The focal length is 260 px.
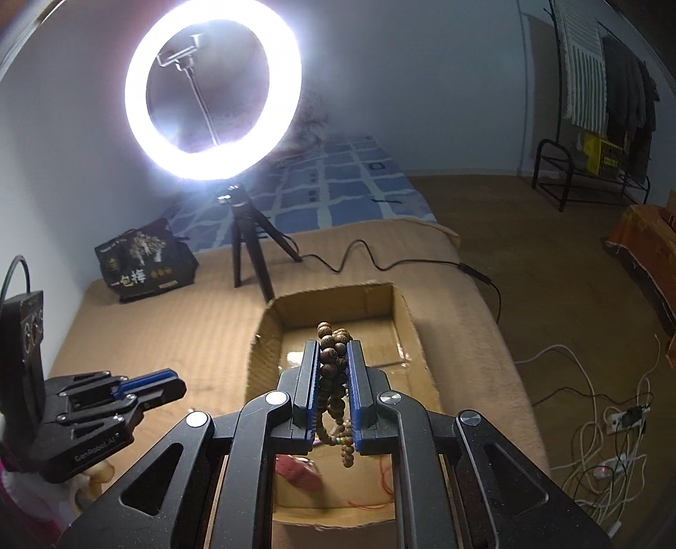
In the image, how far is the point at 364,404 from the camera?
0.071 metres

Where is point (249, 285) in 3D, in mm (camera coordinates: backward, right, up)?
(-456, -152, -9)

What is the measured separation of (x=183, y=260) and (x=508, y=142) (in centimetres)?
195.8

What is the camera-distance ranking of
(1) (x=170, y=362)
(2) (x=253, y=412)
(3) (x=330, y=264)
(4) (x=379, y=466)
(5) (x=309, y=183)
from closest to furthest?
(2) (x=253, y=412), (4) (x=379, y=466), (1) (x=170, y=362), (3) (x=330, y=264), (5) (x=309, y=183)

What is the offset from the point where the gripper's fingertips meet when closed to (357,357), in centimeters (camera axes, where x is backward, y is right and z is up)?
(2.8, 0.9, 0.6)

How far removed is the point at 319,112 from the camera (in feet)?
2.853

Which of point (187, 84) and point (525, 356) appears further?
point (525, 356)

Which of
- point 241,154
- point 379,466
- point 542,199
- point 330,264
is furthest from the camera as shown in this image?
point 542,199

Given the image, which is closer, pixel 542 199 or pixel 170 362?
pixel 170 362

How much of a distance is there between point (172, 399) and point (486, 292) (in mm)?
900

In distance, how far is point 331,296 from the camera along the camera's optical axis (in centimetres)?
32.8

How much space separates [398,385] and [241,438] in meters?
0.251

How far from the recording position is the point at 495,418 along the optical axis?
0.222 m

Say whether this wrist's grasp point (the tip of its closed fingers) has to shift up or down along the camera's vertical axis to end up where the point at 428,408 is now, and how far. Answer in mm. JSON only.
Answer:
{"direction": "down", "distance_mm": 85}

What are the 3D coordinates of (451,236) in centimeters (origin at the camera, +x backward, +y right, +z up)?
(-49.4, 24.4, 9.1)

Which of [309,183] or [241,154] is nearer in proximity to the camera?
[241,154]

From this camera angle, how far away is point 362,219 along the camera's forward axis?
0.580m

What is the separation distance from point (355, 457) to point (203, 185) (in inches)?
45.77

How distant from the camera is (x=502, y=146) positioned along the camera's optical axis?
4.367 ft

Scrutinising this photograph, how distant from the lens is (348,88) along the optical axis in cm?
116.3

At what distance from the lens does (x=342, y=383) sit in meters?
0.108

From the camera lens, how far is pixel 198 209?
82.4 centimetres

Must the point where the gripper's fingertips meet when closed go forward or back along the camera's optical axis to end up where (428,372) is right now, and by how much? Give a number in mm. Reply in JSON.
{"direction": "forward", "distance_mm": 92}

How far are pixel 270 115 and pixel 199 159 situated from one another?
0.118 m

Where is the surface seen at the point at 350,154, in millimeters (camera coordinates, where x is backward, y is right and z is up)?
(-1037, 75, 549)

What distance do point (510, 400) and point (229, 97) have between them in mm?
484

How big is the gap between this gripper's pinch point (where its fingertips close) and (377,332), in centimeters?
21.0
